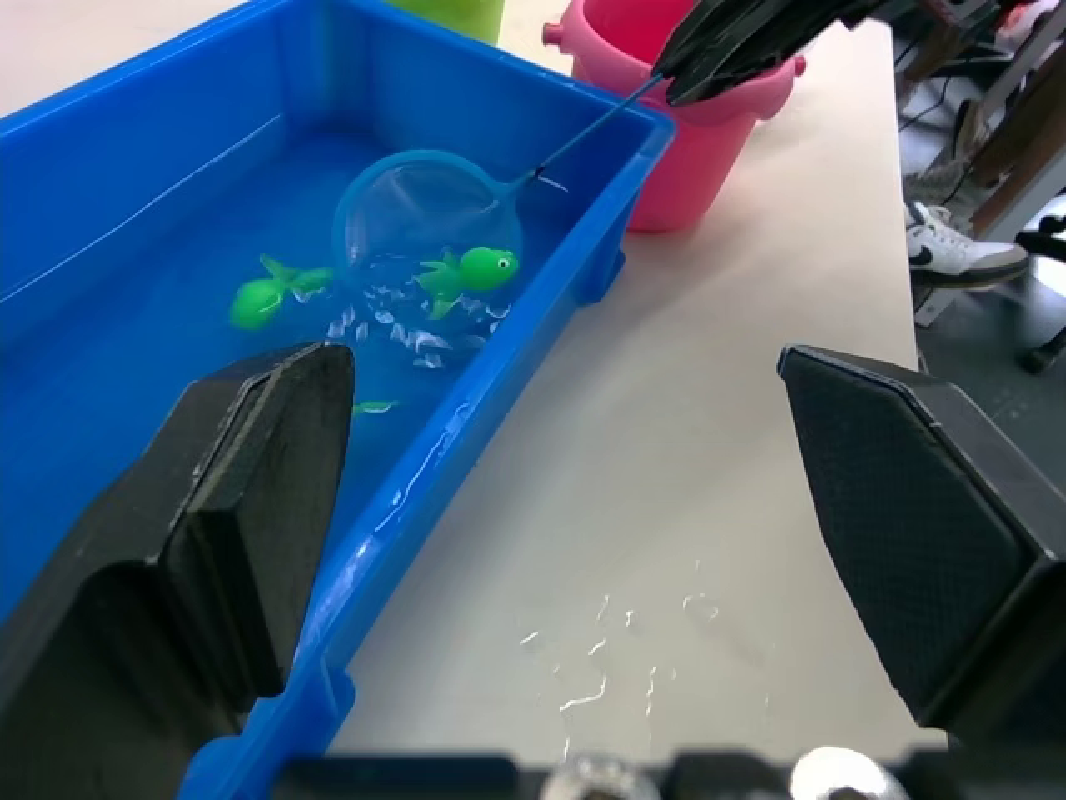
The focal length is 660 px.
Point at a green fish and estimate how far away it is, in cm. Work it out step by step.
Pixel: (487, 267)
Endpoints: (428, 291), (507, 252)
Span in the image = √((507 - 428)² + (291 - 252)²) = 88 px
Real span ≈ 3.5 cm
Depth = focal length × real span / span in the image = 660 × 3.5 / 88 = 26.2 cm
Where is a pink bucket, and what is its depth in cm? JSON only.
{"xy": [693, 179], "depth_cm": 30.2}
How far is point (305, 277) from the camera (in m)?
0.260
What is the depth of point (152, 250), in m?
0.262
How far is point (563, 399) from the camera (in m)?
0.270
